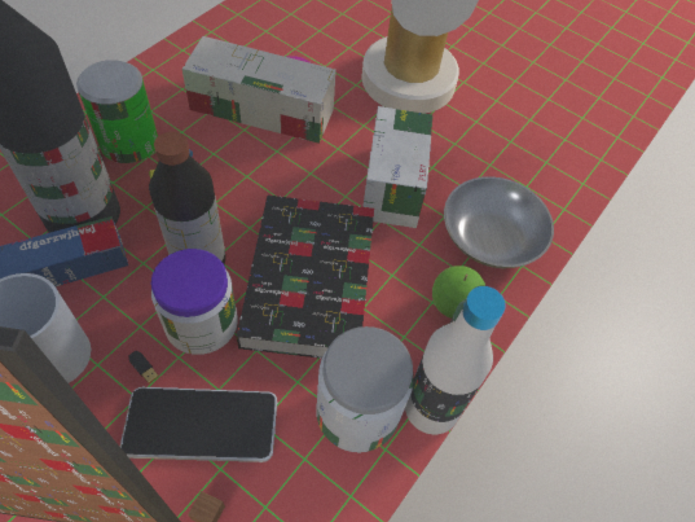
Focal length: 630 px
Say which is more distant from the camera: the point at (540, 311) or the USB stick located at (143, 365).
the point at (540, 311)
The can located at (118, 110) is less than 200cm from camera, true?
yes
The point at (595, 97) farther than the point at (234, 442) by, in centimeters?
roughly 33.0cm
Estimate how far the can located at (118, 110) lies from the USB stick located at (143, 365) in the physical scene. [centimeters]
roughly 30.1cm
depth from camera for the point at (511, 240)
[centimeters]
roughly 79.7cm
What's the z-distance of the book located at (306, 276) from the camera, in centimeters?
roughly 71.6cm
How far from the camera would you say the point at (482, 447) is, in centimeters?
roughly 144.8cm
